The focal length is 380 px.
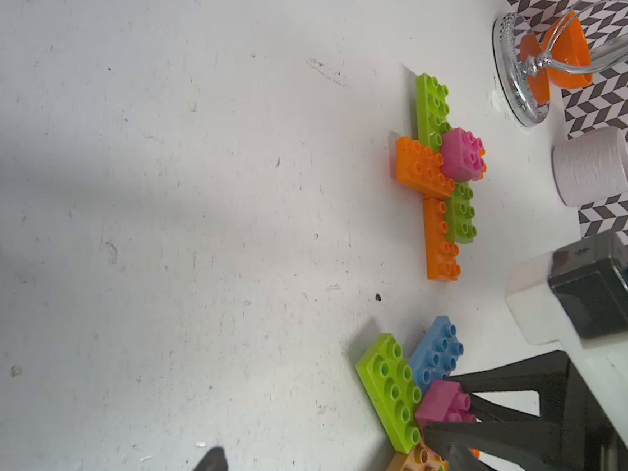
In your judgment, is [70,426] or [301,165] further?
[301,165]

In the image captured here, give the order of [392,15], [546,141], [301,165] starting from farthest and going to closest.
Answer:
[546,141] → [392,15] → [301,165]

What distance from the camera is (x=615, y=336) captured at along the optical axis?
6.04 inches

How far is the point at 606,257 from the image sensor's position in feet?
0.476

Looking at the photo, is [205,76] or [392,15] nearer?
[205,76]

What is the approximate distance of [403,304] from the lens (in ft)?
0.921

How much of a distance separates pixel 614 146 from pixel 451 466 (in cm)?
61.3

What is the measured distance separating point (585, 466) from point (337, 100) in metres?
0.235

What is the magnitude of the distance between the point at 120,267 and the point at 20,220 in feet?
0.122

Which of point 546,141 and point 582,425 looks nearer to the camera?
point 582,425

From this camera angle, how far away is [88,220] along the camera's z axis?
0.492ft

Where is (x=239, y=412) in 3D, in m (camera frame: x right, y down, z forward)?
(-0.036, 0.080, 0.180)

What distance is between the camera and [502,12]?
0.556 metres

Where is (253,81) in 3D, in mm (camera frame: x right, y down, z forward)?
(-35, -84, 218)

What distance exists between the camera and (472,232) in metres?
0.318

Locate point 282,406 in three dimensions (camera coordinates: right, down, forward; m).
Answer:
(-0.016, 0.084, 0.197)

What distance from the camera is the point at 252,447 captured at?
18.2 centimetres

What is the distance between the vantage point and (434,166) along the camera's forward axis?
0.301 metres

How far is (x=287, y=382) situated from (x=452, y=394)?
0.366 feet

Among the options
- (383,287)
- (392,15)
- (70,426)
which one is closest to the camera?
(70,426)

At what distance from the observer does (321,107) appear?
255 millimetres

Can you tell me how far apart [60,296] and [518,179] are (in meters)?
0.506

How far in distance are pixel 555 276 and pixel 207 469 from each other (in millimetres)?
147
